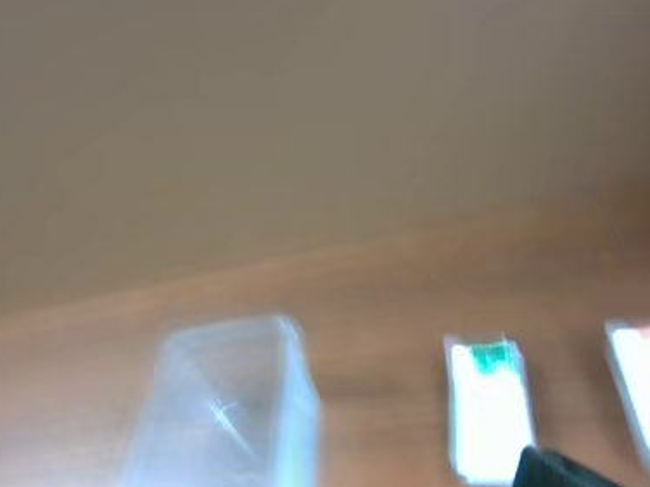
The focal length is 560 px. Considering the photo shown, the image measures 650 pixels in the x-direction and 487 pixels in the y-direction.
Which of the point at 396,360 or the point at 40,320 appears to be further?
the point at 40,320

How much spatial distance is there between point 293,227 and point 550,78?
12.38 inches

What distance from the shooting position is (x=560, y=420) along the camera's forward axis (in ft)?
1.523

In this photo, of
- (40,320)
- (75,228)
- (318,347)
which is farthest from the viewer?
(40,320)

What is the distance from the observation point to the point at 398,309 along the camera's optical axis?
597mm

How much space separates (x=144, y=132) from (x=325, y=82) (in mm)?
207

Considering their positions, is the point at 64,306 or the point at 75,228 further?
the point at 64,306

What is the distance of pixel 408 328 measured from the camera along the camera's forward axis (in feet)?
1.888

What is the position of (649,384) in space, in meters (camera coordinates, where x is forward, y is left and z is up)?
(0.429, -0.232, -0.102)

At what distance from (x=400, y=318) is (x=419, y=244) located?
0.373 feet

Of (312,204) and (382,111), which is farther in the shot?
(312,204)

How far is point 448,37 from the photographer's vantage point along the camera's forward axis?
0.546 meters

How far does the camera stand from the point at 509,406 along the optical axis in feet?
1.500

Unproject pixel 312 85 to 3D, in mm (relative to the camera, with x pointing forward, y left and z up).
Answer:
(576, 15, 160)

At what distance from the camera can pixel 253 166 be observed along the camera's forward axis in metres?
0.638

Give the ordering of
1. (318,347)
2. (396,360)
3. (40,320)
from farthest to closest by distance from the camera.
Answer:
(40,320), (318,347), (396,360)

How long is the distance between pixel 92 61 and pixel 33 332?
40.0 centimetres

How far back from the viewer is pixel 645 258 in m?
0.567

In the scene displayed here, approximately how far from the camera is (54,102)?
583 mm

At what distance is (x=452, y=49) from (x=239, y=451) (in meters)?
0.430

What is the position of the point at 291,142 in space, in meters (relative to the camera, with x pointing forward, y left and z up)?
(0.618, 0.038, 0.110)

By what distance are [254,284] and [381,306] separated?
16.9 cm

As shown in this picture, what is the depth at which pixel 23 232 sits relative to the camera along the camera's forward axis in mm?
701
